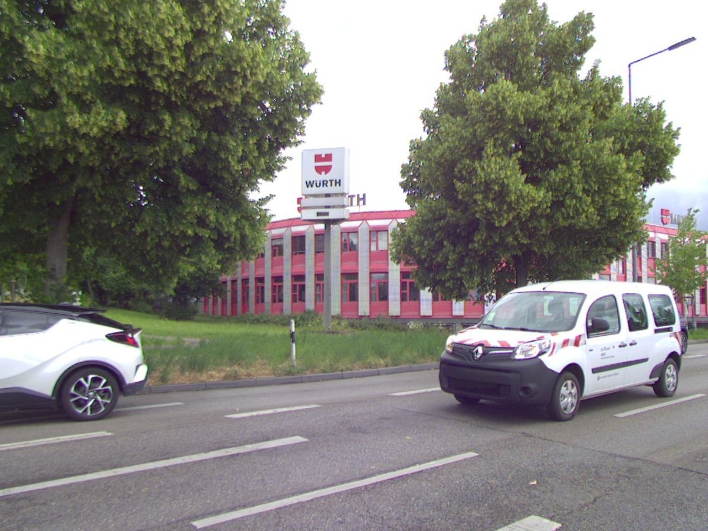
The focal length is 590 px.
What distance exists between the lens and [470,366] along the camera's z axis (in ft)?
25.5

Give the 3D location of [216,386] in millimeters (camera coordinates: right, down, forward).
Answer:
(-2630, 2223, 11126)

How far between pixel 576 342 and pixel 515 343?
79 cm

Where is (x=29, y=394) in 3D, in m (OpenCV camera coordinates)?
(-3.98, 1.53, 7.13)

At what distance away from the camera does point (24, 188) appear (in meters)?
11.8

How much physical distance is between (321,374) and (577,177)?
9.75 metres

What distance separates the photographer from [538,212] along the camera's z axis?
17.4 m

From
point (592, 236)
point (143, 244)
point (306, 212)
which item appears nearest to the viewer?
point (143, 244)

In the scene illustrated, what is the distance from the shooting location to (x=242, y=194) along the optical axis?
46.2 ft

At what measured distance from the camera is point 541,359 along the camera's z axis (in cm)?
719

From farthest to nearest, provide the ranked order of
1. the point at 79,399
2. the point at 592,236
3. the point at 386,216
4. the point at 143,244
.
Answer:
the point at 386,216
the point at 592,236
the point at 143,244
the point at 79,399

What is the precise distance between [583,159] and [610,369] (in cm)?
1103

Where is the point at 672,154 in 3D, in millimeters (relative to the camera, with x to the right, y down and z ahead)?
(10139, -3395, 18857)

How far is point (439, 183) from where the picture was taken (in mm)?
21253

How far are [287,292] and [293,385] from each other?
3227cm

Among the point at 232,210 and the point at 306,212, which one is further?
the point at 306,212

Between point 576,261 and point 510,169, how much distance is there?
5.86 meters

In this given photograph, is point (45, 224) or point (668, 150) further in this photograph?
point (668, 150)

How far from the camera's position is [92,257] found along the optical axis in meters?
13.0

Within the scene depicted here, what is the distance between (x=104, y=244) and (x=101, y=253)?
118 cm

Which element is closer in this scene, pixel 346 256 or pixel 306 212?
pixel 306 212

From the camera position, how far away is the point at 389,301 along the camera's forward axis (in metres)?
39.8

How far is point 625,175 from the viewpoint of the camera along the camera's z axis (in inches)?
668
